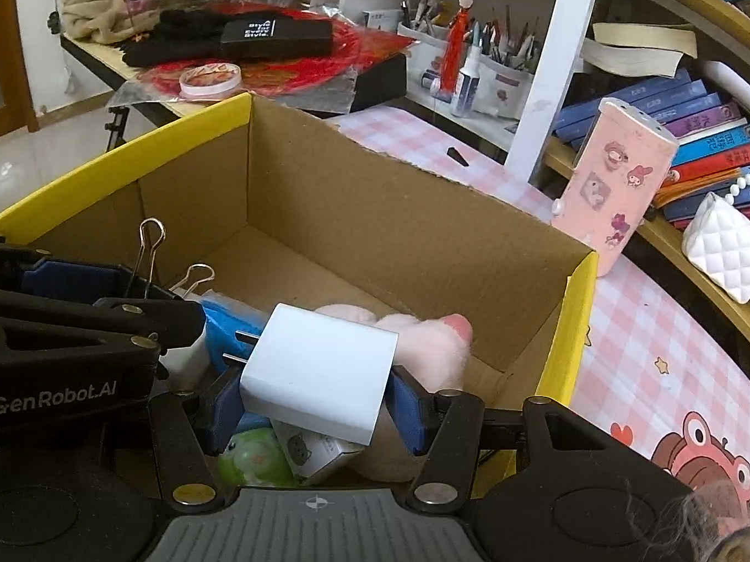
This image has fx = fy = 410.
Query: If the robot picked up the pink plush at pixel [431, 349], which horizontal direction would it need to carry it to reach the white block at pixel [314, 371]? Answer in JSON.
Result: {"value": "left"}
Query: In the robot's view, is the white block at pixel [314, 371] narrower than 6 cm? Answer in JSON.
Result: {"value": true}
